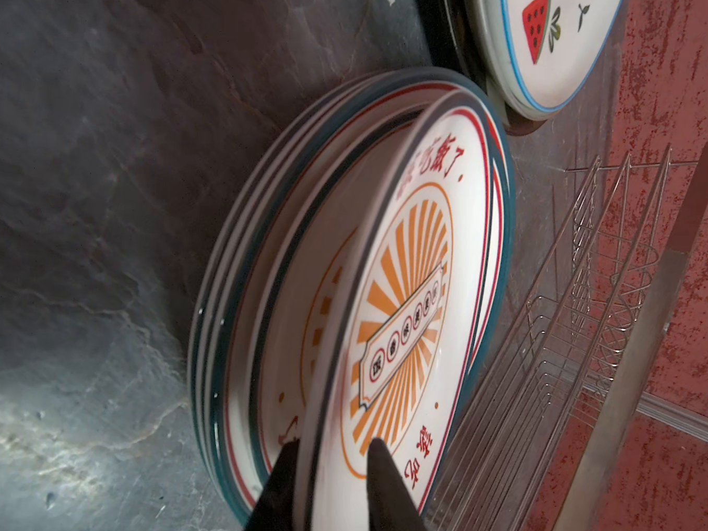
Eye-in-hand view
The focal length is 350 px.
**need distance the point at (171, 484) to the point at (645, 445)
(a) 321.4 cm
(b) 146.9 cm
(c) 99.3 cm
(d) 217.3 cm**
(c) 99.3 cm

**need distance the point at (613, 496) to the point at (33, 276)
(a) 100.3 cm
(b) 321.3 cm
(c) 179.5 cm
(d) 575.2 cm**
(a) 100.3 cm

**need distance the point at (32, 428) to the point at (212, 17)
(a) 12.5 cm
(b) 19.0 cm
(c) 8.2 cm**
(a) 12.5 cm

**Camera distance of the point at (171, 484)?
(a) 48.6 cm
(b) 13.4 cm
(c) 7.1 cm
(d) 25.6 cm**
(b) 13.4 cm

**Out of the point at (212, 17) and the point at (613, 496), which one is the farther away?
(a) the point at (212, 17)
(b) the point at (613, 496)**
(b) the point at (613, 496)

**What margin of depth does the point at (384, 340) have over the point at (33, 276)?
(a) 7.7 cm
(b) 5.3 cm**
(b) 5.3 cm

